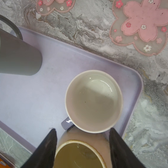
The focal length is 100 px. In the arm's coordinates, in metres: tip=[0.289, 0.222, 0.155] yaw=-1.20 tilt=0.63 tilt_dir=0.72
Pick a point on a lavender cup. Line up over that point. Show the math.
Lavender cup: at (67, 123)
Going straight down, the gripper lands at: (95, 109)
Offset right in the picture ≈ -0.041 m
Offset up in the picture ≈ -0.015 m
Picture right, in the arm's axes = (cos(yaw), sin(yaw)) = (cos(-1.20), sin(-1.20)) = (0.362, -0.932)
Picture up, in the arm's axes = (-sin(yaw), cos(yaw)) = (0.932, 0.362)
Move = offset right * picture right + offset up * picture up = -0.041 * (0.362, -0.932) + (-0.015) * (0.932, 0.362) = (-0.029, 0.033) m
New position = tip + move = (0.289, 0.222) + (-0.029, 0.033) = (0.260, 0.255) m
Length of the move = sqrt((-0.029)^2 + 0.033^2) = 0.044 m
Lined up before moving (within 0.02 m)? 0.044 >= 0.02, so no
